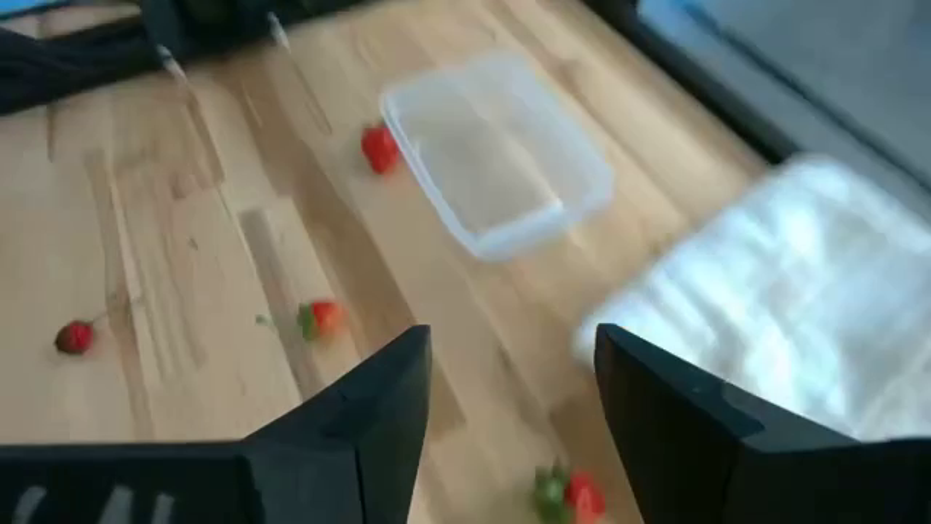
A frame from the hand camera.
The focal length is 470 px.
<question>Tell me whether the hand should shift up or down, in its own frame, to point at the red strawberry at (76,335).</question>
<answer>down</answer>
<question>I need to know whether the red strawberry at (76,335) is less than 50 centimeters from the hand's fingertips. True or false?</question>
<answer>true</answer>
